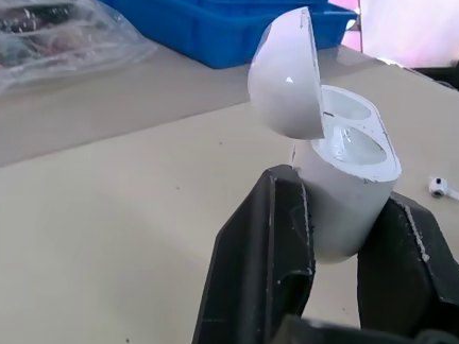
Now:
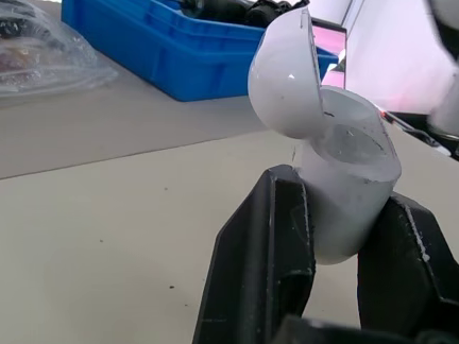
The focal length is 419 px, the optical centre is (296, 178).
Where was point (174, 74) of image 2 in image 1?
[207, 42]
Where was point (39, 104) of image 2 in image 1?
[94, 80]
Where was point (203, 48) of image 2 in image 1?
[231, 14]
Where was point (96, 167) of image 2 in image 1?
[156, 127]
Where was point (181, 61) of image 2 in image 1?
[212, 28]
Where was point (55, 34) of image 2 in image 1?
[99, 15]
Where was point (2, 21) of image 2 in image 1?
[54, 7]
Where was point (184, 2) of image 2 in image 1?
out of view
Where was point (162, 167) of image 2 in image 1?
[211, 124]
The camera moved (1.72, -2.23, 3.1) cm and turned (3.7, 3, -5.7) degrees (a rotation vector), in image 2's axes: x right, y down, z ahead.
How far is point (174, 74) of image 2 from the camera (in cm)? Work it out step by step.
In image 1: (207, 42)
Lens distortion: small
Corrected for the turn = (207, 42) rotated by (-3.7, -3, 5.7) degrees = (198, 61)
Disparity in x = 198 - 174 = 24 px
Pixels from centre = 198 - 296 = -98 px
Depth = (focal length * move right - pixels from centre * move ahead) / disparity = (419 * 1.72 - (-98) * 3.1) / 24 = (720.68 - (-303.8)) / 24 = 1024.48 / 24 = 42.7 cm
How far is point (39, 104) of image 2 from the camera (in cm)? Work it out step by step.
In image 1: (94, 80)
Lens distortion: small
Corrected for the turn = (94, 80) rotated by (-3.7, -3, 5.7) degrees = (79, 85)
Disparity in x = 79 - 39 = 40 px
Pixels from centre = 79 - 296 = -217 px
Depth = (focal length * move right - pixels from centre * move ahead) / disparity = (419 * 1.72 - (-217) * 3.1) / 40 = (720.68 - (-672.7)) / 40 = 1393.38 / 40 = 34.8 cm
